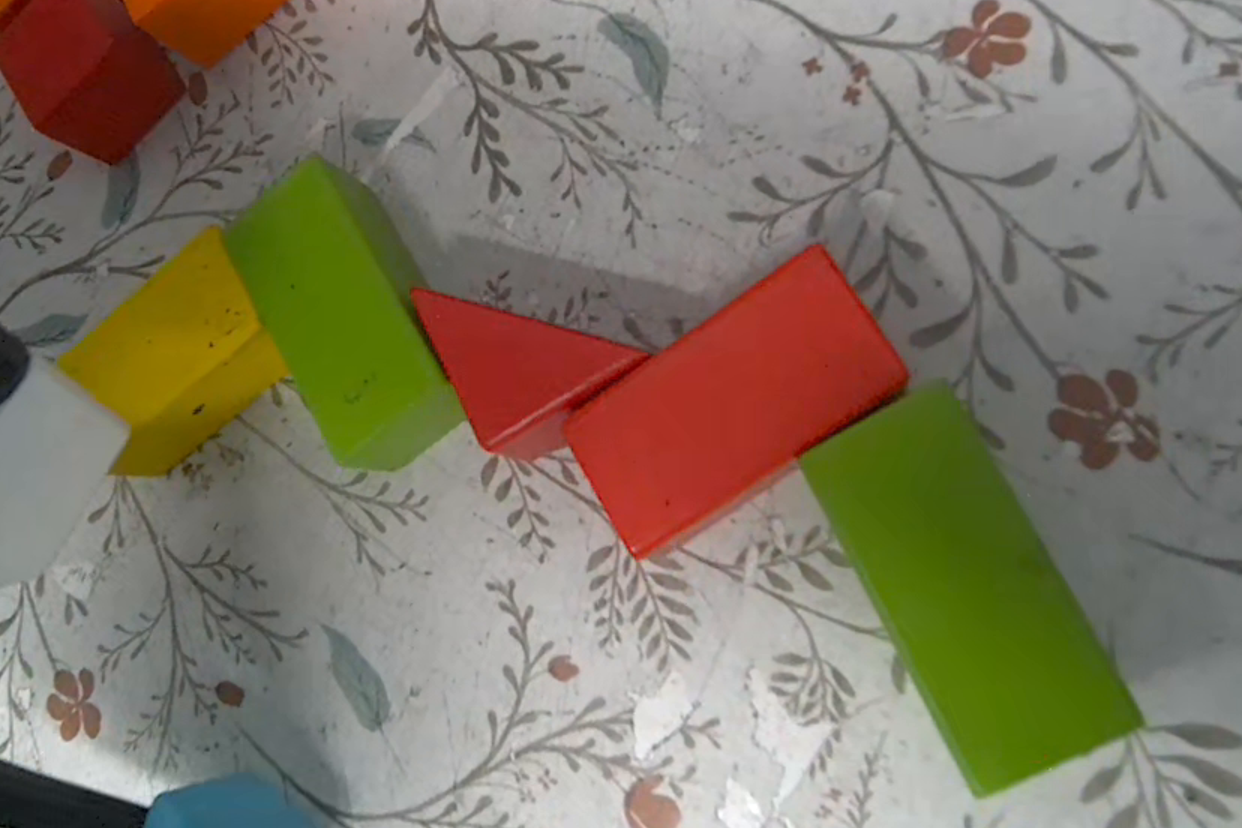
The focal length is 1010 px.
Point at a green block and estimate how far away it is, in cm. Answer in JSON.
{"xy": [1008, 666], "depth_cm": 16.8}
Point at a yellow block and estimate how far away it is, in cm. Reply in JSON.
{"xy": [179, 360], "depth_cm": 23.4}
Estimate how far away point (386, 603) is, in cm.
24.0
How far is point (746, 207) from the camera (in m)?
0.223
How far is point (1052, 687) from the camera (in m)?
0.166
